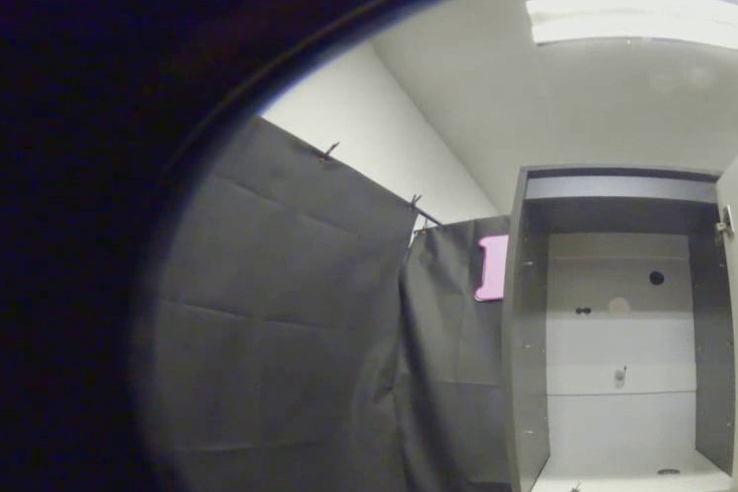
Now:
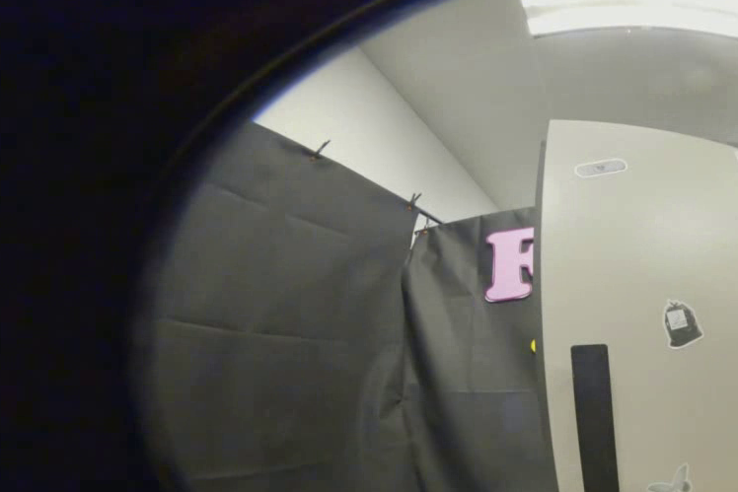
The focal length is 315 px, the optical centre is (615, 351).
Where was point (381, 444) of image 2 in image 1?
[372, 426]
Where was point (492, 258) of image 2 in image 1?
[483, 260]
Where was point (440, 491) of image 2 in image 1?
[423, 473]
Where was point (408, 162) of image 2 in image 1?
[412, 164]
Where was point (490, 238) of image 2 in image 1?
[483, 241]
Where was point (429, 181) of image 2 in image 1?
[431, 183]
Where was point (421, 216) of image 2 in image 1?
[421, 217]
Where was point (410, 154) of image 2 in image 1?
[414, 155]
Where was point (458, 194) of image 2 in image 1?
[459, 196]
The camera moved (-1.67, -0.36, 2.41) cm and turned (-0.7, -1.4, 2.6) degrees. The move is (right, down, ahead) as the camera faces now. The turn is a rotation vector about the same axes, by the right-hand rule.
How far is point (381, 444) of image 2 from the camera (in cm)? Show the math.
Match in image 1: (372, 426)
Lens distortion: too large to triangulate
Estimated depth: about 20.5 cm
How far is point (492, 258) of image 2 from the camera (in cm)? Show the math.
Match in image 1: (483, 260)
Lens distortion: too large to triangulate
Estimated depth: about 28.9 cm
